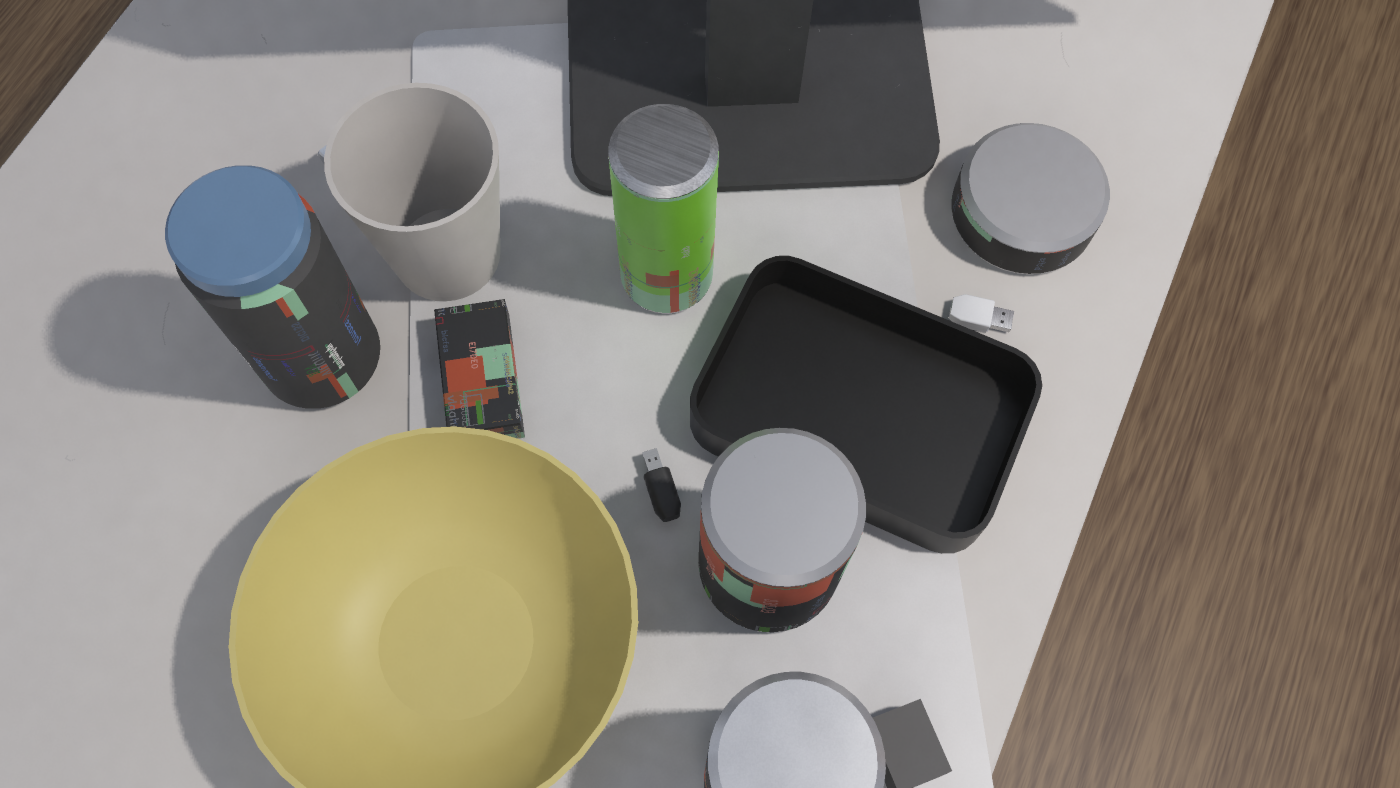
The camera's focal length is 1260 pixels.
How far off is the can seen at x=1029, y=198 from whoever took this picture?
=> approximately 27.9 in
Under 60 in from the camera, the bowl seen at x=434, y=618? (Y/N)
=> Y
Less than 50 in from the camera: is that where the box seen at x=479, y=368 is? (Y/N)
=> Y
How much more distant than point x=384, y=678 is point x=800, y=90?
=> approximately 5.0 in
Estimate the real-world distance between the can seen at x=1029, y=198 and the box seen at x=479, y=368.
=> approximately 12.6 in
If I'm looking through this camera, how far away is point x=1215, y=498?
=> approximately 54.2 in
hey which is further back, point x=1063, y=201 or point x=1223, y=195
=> point x=1223, y=195
